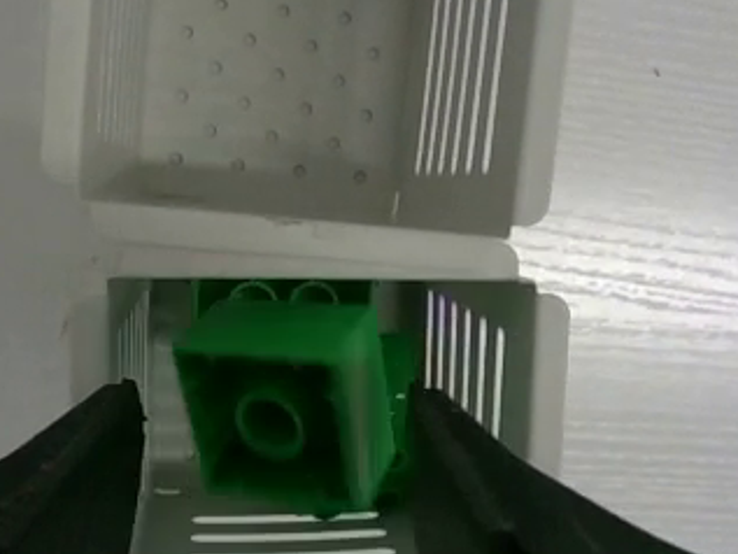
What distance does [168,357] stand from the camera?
0.827ft

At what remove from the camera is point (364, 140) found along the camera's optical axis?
10.11 inches

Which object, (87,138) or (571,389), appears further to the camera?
(571,389)

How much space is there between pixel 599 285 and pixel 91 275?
6.62 inches

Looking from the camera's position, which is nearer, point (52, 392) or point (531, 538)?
point (531, 538)

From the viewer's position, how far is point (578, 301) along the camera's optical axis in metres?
0.275

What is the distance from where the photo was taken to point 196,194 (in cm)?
25.1

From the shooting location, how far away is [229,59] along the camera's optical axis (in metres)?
0.249

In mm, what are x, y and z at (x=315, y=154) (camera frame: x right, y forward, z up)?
(-15, 255, 34)

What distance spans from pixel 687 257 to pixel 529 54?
0.142 m

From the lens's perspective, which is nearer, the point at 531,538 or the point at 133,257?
the point at 531,538

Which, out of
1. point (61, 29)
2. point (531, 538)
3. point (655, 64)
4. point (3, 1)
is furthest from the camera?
point (655, 64)

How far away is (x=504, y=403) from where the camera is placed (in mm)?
177

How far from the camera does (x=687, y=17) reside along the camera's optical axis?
0.270m

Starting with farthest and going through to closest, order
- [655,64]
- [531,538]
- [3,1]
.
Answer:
1. [655,64]
2. [3,1]
3. [531,538]

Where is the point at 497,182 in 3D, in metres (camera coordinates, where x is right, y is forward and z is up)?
(0.023, 0.169, 0.017)

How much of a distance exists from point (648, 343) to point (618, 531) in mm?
202

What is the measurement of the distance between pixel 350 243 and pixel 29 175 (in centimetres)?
13.0

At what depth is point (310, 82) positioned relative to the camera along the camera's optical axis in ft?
0.830

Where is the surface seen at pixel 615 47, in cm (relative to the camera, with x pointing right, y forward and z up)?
(7.1, 26.8, 6.6)

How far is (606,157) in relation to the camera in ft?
0.889

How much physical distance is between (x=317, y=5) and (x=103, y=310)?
0.431ft
